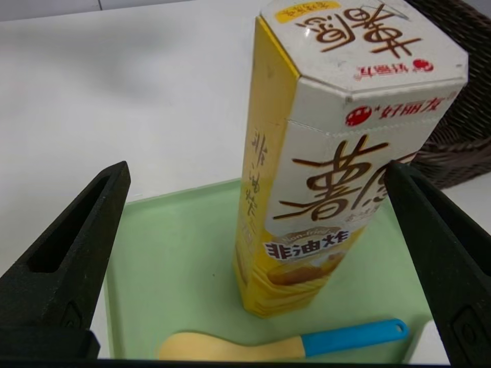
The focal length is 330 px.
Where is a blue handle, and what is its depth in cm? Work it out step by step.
Location: (378, 332)
Endpoints: (303, 346), (407, 327)
Span in pixels = sqrt((407 - 303)^2 + (346 - 327)^2) = 106 px
True span ≈ 7.9 cm
Distance from the camera = focal length * true span / span in pixels = 330 * 7.9 / 106 = 24.6 cm
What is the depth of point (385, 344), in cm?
24.7
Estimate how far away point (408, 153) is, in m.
0.125
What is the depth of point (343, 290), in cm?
27.3
